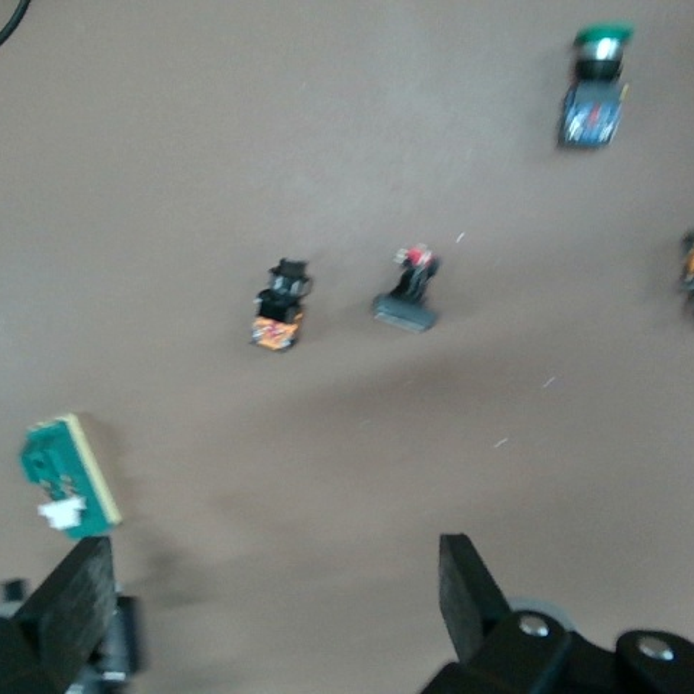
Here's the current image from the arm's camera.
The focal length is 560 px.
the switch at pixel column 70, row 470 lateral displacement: 0.213 meters left
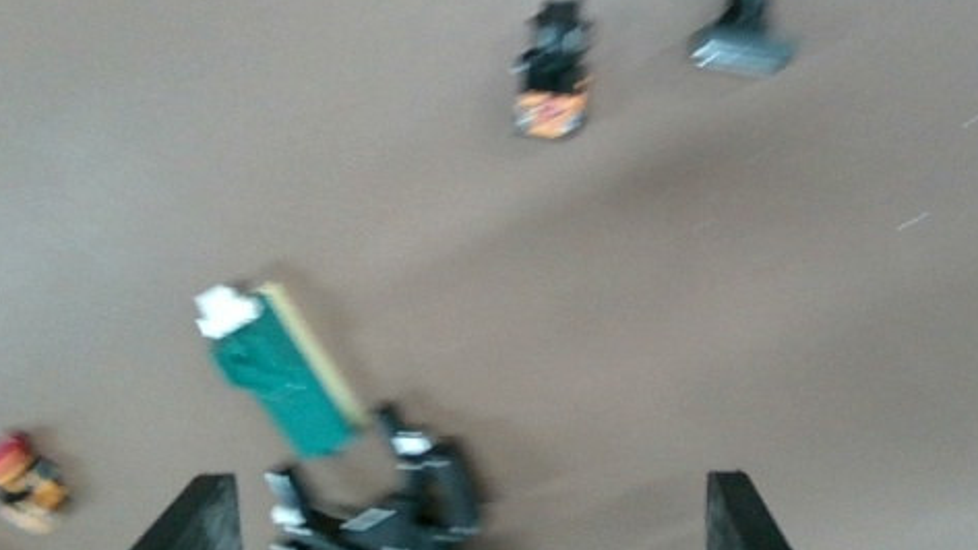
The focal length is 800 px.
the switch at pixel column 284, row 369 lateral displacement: 0.142 meters left
